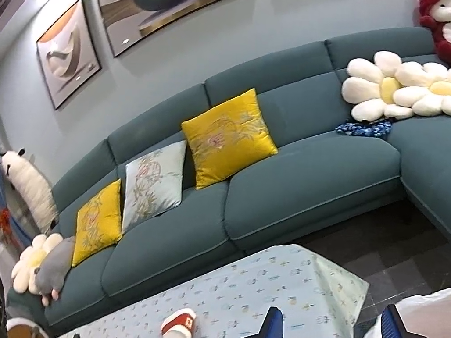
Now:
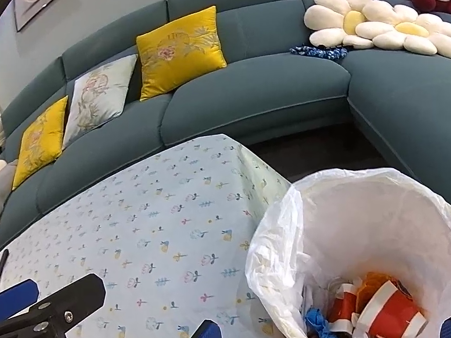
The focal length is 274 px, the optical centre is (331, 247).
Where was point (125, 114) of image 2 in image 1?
[184, 203]
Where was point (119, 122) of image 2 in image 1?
[180, 213]
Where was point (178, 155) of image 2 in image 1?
[256, 268]
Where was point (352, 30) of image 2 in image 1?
[389, 98]
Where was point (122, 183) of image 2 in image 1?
[202, 293]
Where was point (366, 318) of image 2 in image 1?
out of view
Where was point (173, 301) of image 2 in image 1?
out of view
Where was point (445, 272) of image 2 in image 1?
out of view
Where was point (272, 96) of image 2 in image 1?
[330, 186]
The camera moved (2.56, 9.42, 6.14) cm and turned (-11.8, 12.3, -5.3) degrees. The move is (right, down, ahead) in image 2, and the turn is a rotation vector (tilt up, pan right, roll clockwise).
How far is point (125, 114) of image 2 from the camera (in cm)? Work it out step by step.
Same point in image 1: (184, 203)
Lens distortion: too large to triangulate
Depth by eye ≈ 78.5 cm
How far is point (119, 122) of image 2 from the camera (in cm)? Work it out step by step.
Same point in image 1: (180, 213)
Lens distortion: too large to triangulate
Depth by eye ≈ 75.3 cm
